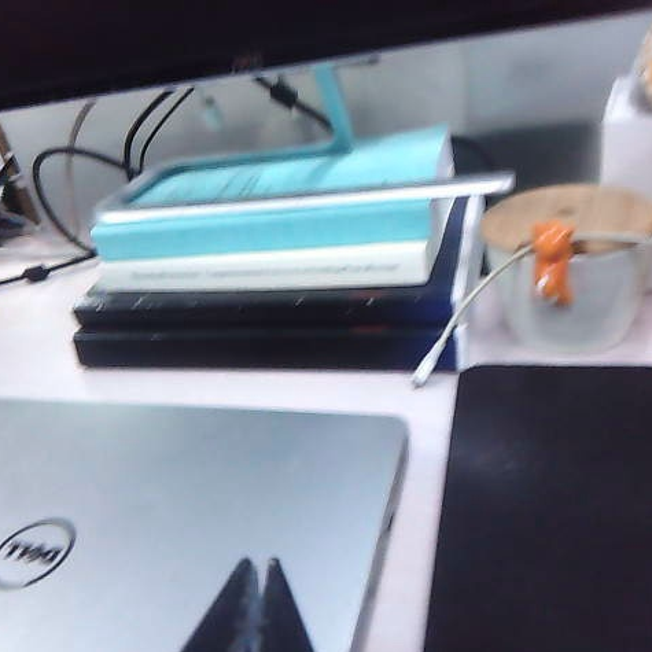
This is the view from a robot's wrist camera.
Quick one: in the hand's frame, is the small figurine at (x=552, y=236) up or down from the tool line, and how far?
5.2 cm down

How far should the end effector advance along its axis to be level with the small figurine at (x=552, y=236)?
approximately 25.3 cm

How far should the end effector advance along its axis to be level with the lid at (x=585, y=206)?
approximately 31.3 cm

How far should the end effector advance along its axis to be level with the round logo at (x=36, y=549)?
approximately 13.5 cm

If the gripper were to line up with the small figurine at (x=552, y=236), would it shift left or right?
right

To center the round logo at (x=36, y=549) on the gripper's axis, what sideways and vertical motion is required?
13.1 cm to the left, 16.6 cm down

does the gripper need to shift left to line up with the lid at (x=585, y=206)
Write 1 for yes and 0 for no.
0

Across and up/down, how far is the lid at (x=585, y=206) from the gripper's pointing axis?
16.5 cm to the right, 5.8 cm down

